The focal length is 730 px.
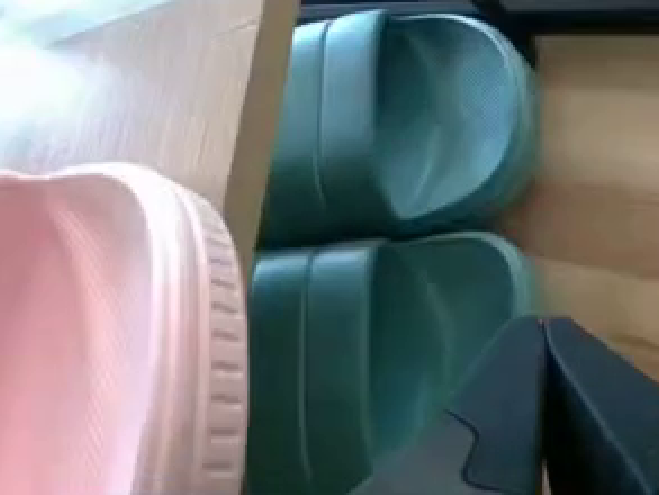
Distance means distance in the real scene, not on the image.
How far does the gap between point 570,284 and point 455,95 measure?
0.095m

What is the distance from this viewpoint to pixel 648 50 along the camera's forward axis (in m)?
0.271

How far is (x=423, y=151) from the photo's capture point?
309mm

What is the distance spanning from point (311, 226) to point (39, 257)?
14.0 centimetres

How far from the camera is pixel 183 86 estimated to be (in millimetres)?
197

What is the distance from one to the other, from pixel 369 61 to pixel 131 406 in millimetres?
202

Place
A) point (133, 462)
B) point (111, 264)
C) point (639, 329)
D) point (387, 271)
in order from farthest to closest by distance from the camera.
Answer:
point (387, 271) > point (639, 329) > point (111, 264) > point (133, 462)

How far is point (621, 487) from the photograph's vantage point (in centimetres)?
6.3

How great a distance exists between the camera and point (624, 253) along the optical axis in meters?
0.256

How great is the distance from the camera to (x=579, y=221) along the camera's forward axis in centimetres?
27.2

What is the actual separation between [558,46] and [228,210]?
191 mm

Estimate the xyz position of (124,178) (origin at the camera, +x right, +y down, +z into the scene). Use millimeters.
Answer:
(-40, -14, 157)

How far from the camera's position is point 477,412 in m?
0.073

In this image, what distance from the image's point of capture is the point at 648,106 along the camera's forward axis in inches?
10.45

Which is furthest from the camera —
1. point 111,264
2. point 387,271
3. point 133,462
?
point 387,271

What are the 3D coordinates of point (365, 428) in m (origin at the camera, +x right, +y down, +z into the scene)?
(0.013, 0.062, 0.255)

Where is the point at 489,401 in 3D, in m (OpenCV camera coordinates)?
(0.017, 0.016, 0.076)

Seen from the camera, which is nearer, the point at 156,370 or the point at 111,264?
the point at 156,370

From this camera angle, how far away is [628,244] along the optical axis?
256 millimetres

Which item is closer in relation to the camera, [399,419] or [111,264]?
[111,264]

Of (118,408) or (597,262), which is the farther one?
(597,262)

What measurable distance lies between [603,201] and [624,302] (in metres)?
0.041
